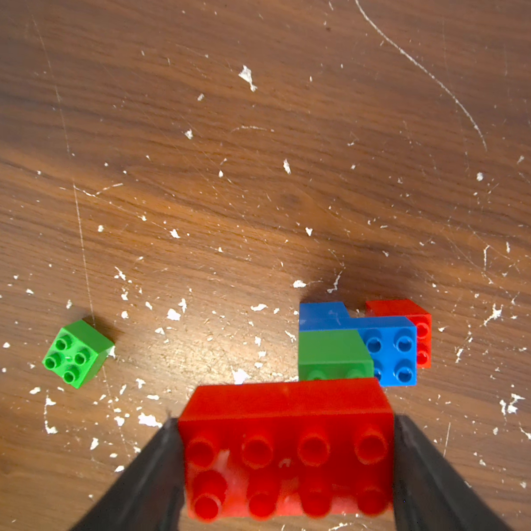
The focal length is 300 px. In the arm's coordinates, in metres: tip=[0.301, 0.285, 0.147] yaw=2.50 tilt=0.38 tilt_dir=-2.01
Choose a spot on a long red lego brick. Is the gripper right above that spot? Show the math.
Long red lego brick: pixel (286, 447)
Going straight down, the gripper lands at: (281, 437)
Gap right in the picture ≈ 0.003 m
Gap up in the picture ≈ 0.005 m (measured parallel to the ground, though from here the point appears below the landing spot)
Picture right, in the arm's axes = (cos(yaw), sin(yaw)) = (cos(2.50), sin(2.50)) = (-0.801, 0.598)
Picture up, in the arm's axes = (-sin(yaw), cos(yaw)) = (-0.598, -0.801)
Move = gap right * picture right + gap up * picture up = 0.003 * (-0.801, 0.598) + 0.005 * (-0.598, -0.801) = (-0.005, -0.002) m
Goal = tip + move = (0.301, 0.285) + (-0.005, -0.002) = (0.296, 0.283) m
Distance to move = sqrt((-0.005)^2 + (-0.002)^2) = 0.005 m
Lined up (within 0.02 m)? 0.005 < 0.02, so yes
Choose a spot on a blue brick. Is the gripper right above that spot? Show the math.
Blue brick: pixel (387, 334)
Going straight down, the gripper lands at: (281, 437)
Gap right in the picture ≈ 0.051 m
Gap up in the picture ≈ 0.012 m
Picture right, in the arm's axes = (cos(yaw), sin(yaw)) = (cos(2.50), sin(2.50)) = (-0.801, 0.598)
Picture up, in the arm's axes = (-sin(yaw), cos(yaw)) = (-0.598, -0.801)
Move = gap right * picture right + gap up * picture up = 0.051 * (-0.801, 0.598) + 0.012 * (-0.598, -0.801) = (-0.048, 0.021) m
Goal = tip + move = (0.301, 0.285) + (-0.048, 0.021) = (0.253, 0.306) m
Distance to move = sqrt((-0.048)^2 + 0.021^2) = 0.052 m
Lined up (within 0.02 m)? 0.052 >= 0.02, so no
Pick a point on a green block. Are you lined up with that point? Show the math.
Green block: pixel (80, 349)
Going straight down, the gripper lands at: (281, 437)
Gap right in the picture ≈ -0.153 m
Gap up in the picture ≈ -0.016 m (measured parallel to the ground, though from here the point appears above the landing spot)
Picture right, in the arm's axes = (cos(yaw), sin(yaw)) = (cos(2.50), sin(2.50)) = (-0.801, 0.598)
Picture up, in the arm's axes = (-sin(yaw), cos(yaw)) = (-0.598, -0.801)
Move = gap right * picture right + gap up * picture up = -0.153 * (-0.801, 0.598) + (-0.016) * (-0.598, -0.801) = (0.132, -0.079) m
Goal = tip + move = (0.301, 0.285) + (0.132, -0.079) = (0.433, 0.206) m
Distance to move = sqrt(0.132^2 + (-0.079)^2) = 0.154 m
Lined up (within 0.02 m)? 0.154 >= 0.02, so no
